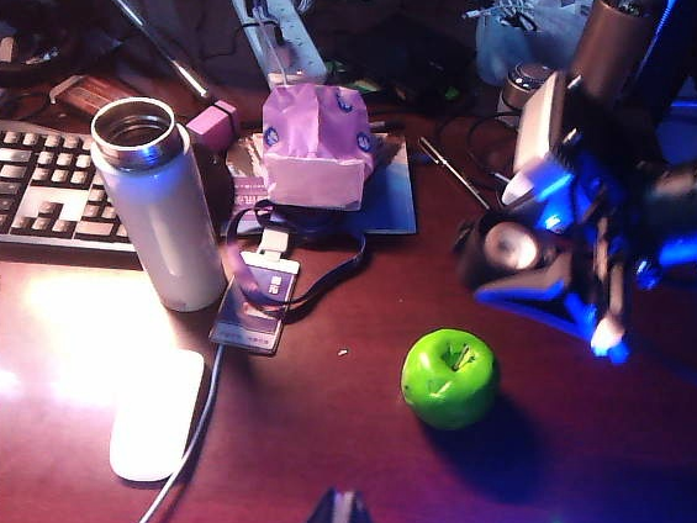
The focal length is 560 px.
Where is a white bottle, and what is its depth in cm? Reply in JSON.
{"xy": [157, 206], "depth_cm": 42.1}
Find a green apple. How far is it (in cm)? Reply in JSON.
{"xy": [449, 376], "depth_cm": 44.0}
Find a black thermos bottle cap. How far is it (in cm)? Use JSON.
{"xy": [510, 243], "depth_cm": 39.2}
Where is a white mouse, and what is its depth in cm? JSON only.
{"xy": [154, 412], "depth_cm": 46.3}
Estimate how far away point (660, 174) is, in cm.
33.2
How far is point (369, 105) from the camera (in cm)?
73.4
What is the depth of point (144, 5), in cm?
77.0
